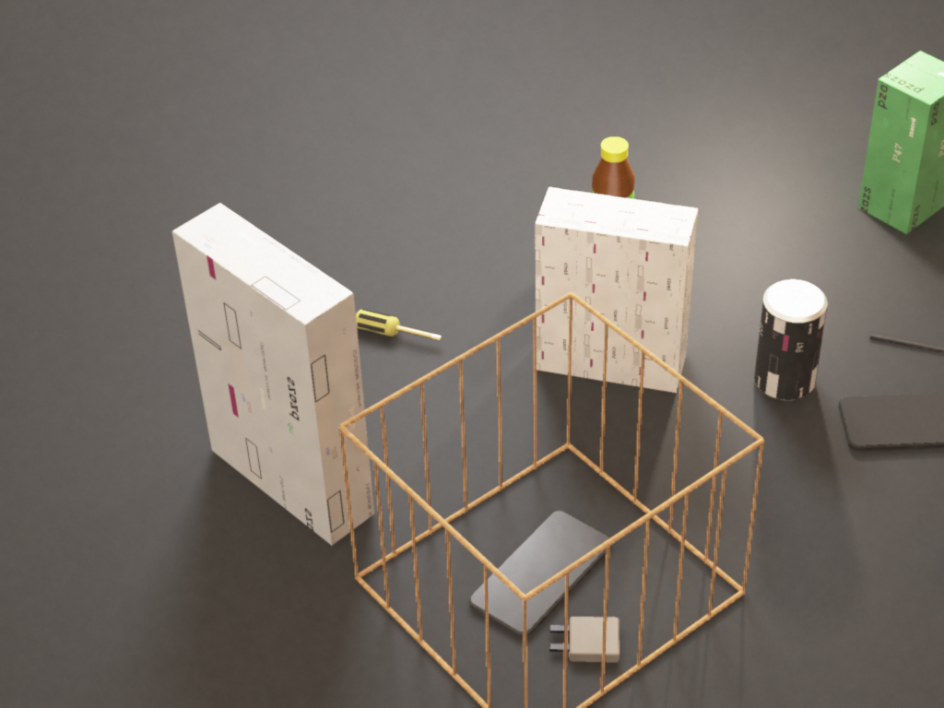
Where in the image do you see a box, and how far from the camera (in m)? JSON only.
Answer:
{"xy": [618, 281], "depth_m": 1.848}

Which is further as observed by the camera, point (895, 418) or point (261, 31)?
point (261, 31)

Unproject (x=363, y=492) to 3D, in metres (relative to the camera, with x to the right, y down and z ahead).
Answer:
(-0.108, 0.139, 1.785)

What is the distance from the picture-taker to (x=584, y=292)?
1.871 meters

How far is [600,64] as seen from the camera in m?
2.391

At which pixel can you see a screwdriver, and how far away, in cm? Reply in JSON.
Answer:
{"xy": [385, 324], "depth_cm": 199.7}

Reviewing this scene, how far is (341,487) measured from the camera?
1752 mm

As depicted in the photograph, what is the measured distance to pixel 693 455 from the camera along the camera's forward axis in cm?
186.8

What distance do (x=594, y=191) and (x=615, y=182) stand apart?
33 millimetres

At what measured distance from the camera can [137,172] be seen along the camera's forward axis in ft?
7.359

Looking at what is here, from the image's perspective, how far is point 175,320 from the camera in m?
2.041

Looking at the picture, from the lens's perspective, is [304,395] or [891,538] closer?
[304,395]

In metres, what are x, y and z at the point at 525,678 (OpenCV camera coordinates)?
(0.046, 0.279, 1.535)

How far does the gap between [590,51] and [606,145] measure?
43.7 centimetres

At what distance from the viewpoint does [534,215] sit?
216.2 cm

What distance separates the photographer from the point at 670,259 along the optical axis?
71.24 inches

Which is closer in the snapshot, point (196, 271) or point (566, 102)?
point (196, 271)

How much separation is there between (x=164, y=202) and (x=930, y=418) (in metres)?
0.953

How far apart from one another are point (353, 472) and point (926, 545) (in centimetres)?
57.3
